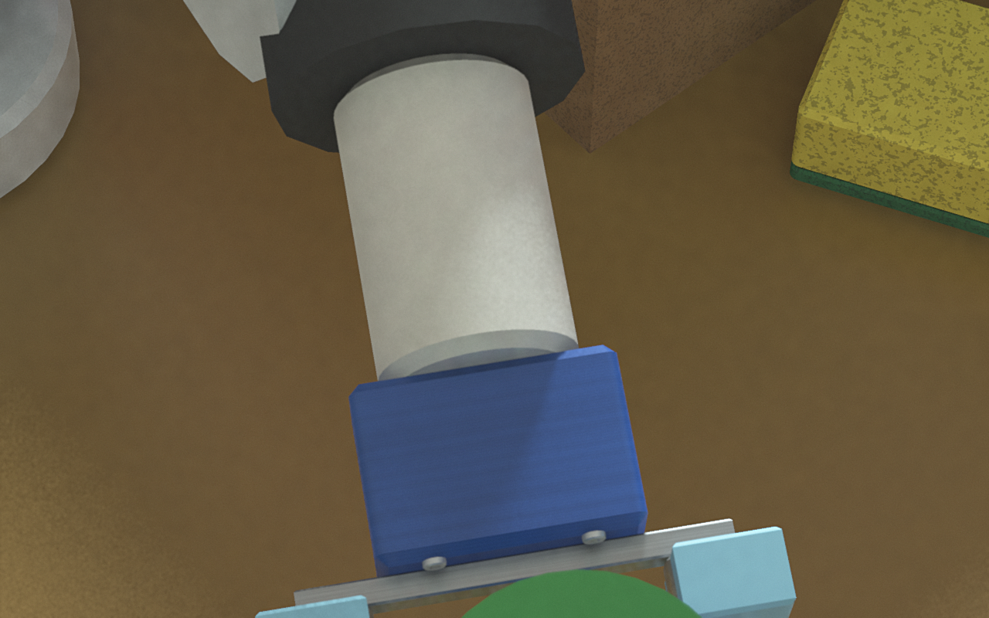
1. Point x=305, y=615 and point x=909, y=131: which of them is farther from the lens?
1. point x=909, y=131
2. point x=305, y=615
1.
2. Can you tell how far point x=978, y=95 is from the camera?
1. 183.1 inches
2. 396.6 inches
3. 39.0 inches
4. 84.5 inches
3.
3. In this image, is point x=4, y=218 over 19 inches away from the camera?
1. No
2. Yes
2.
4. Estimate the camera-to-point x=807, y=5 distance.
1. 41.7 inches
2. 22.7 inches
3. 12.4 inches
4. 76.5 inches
1.
